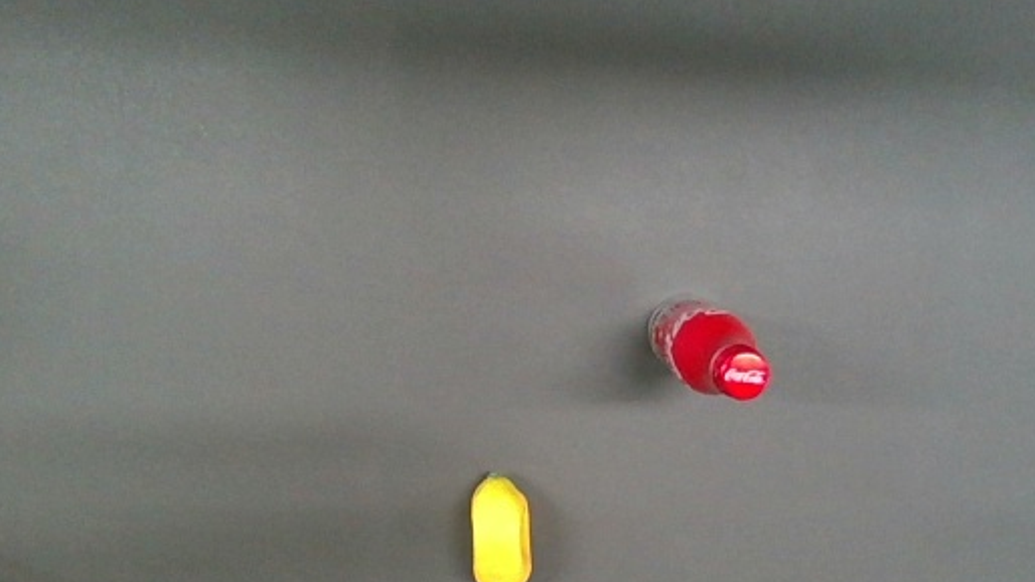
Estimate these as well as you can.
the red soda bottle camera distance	45.8 cm
